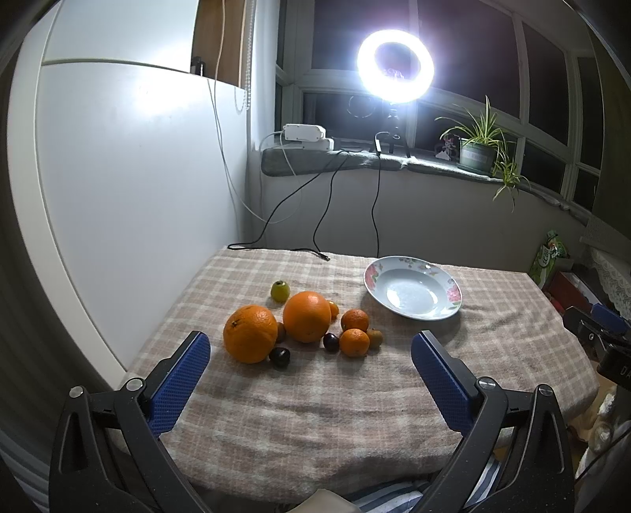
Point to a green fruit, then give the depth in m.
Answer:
[280,291], 0.387 m

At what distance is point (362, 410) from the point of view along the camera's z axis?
0.755ft

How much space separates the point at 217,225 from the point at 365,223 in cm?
45.4

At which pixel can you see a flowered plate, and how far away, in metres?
(430,316), 0.341 metres

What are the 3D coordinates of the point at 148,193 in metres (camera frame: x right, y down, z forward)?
(-0.249, -0.105, 0.300)

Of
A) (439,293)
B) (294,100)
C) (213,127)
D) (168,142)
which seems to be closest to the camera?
(168,142)

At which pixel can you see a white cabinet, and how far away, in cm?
(118, 197), 23.8 cm

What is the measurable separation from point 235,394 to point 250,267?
276 millimetres

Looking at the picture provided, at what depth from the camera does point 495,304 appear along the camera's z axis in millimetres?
385

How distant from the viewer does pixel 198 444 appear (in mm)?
179

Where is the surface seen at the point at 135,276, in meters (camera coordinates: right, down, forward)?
(-0.257, 0.020, 0.287)

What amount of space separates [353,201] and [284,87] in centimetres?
94.6

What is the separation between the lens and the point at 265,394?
0.806 ft

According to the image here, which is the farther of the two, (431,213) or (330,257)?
(431,213)

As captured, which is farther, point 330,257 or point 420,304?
point 330,257

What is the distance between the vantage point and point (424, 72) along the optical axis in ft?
1.907

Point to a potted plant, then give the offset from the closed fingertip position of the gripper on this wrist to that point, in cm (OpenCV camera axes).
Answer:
[479, 152], offset (58.4, -41.6, 49.9)

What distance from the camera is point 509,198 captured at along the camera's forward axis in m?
0.644

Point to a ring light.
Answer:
(395, 66)

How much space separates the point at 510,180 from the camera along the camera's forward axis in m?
0.506

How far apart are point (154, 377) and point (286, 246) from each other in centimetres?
77.1

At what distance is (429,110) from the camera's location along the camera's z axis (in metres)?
1.133
